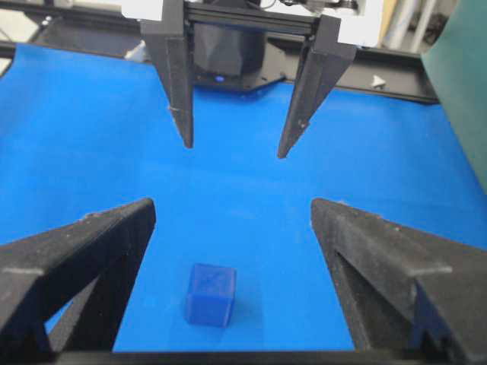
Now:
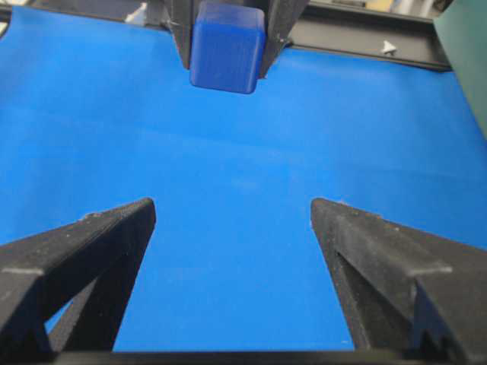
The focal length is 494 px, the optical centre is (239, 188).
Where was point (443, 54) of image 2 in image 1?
[431, 88]
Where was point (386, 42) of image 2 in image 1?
[375, 77]
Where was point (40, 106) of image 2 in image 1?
[41, 140]
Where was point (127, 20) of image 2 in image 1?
[127, 57]
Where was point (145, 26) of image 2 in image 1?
[144, 62]
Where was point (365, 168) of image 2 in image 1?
[358, 199]
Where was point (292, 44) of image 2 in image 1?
[285, 79]
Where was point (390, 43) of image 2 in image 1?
[379, 77]
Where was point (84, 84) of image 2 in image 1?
[84, 118]
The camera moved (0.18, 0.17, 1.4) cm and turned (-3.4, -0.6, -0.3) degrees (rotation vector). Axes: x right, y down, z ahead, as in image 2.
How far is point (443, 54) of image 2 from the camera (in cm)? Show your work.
Match in image 1: (431, 88)
Lens distortion: small
Without the rotation = (431, 88) rotated by (3.4, 0.6, 0.3) degrees = (440, 58)
Shift in y = 58 - 54 = 4 px, too small to triangulate
Estimated depth: about 81.4 cm
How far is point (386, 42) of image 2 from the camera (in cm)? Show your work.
Match in image 1: (375, 77)
Lens distortion: small
Without the rotation = (375, 77) rotated by (3.4, 0.6, 0.3) degrees = (383, 46)
Shift in y = 46 - 42 = 4 px, too small to triangulate
Estimated depth: about 80.3 cm
